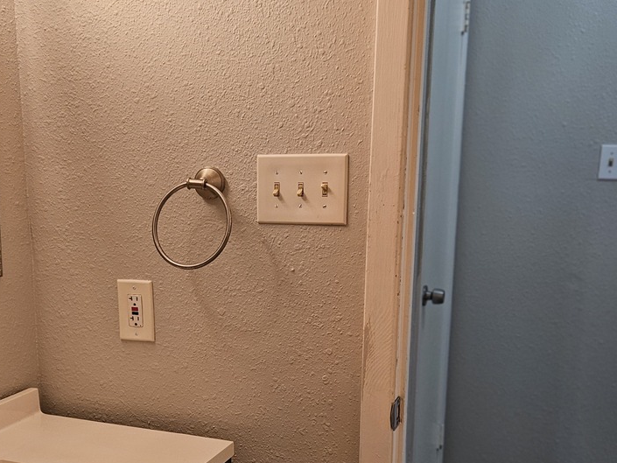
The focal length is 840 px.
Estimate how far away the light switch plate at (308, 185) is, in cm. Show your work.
Edge pixels: (257, 189), (347, 189)
Real span ≈ 16.5 cm
Apparent span = 347 − 257 = 90 px
Distance from the camera = focal length × real span ÷ apparent span = 840 × 16.5 ÷ 90 = 154.0 cm
